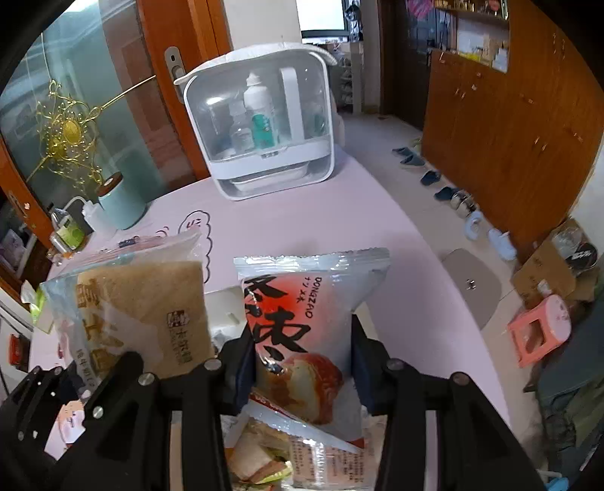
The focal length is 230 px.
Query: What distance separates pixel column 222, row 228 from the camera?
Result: Roughly 17.2 inches.
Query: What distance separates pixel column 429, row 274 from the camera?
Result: Roughly 12.7 inches.
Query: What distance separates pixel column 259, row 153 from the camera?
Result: Roughly 14.9 inches.
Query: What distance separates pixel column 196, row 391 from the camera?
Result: Roughly 2.4 inches.
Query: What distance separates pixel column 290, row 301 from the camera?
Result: Roughly 4.0 inches.
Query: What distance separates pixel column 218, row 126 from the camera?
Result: Roughly 13.6 inches.
